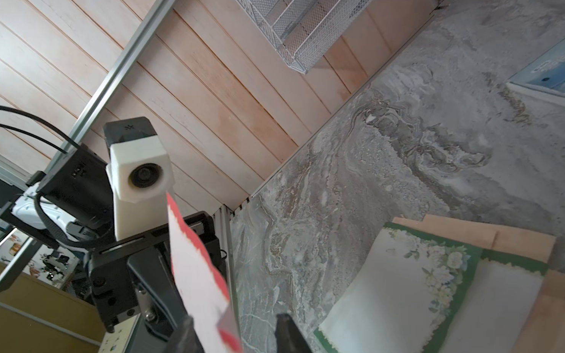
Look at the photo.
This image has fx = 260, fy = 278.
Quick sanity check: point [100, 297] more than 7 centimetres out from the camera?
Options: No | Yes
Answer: Yes
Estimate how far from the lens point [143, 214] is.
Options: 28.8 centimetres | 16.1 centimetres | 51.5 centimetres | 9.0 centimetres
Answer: 16.1 centimetres
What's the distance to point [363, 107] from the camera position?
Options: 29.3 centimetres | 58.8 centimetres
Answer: 58.8 centimetres
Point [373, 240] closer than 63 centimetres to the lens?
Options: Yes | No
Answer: Yes
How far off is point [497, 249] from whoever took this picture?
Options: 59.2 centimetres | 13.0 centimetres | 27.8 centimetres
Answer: 27.8 centimetres
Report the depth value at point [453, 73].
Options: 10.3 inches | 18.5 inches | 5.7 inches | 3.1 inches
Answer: 18.5 inches
